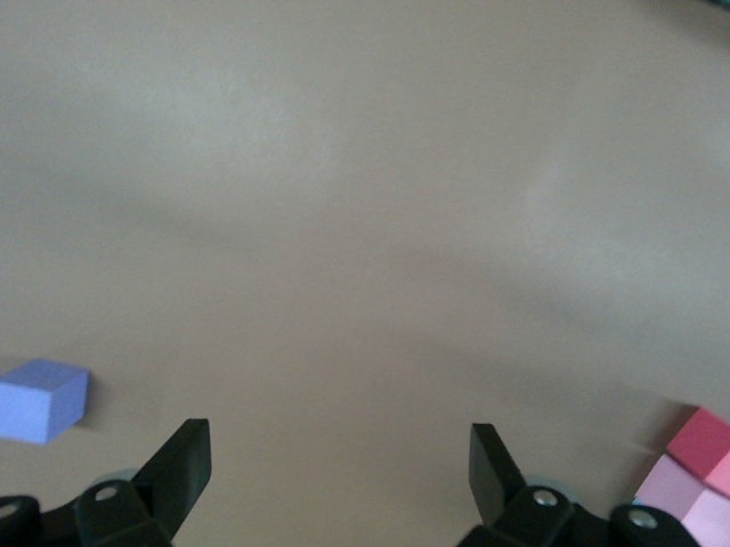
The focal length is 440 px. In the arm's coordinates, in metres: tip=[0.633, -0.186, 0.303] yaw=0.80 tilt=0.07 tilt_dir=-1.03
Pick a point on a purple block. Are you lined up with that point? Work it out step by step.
Purple block: at (43, 399)
Where the gripper would land: (364, 292)
Gap right in the picture ≈ -0.320 m
Gap up in the picture ≈ -0.094 m
Picture right, in the arm's axes = (cos(yaw), sin(yaw)) = (cos(0.80), sin(0.80)) = (0.697, 0.717)
Picture up, in the arm's axes = (-sin(yaw), cos(yaw)) = (-0.717, 0.697)
Move = gap right × picture right + gap up × picture up = -0.320 × (0.697, 0.717) + (-0.094) × (-0.717, 0.697) = (-0.156, -0.295) m
New position = tip + move = (0.633, -0.186) + (-0.156, -0.295) = (0.477, -0.481) m
Length of the move = √((-0.156)² + (-0.295)²) = 0.334 m
Lined up (within 0.02 m)? 0.334 ≥ 0.02, so no
